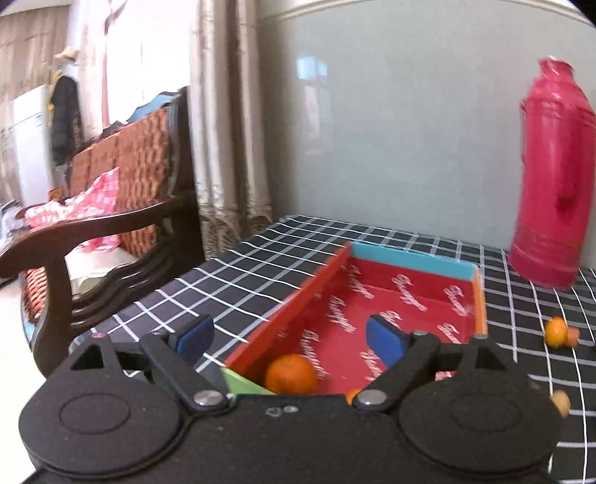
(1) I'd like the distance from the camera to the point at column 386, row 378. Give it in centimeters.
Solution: About 6.8 centimeters
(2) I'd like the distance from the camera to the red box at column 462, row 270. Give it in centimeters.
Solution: About 28.0 centimeters
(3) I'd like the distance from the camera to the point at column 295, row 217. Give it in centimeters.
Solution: About 65.9 centimeters
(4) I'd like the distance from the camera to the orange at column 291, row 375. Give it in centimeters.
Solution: About 19.0 centimeters
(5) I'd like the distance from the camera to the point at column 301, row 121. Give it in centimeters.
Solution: About 61.6 centimeters
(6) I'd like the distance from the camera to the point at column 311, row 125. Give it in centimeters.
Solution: About 60.5 centimeters
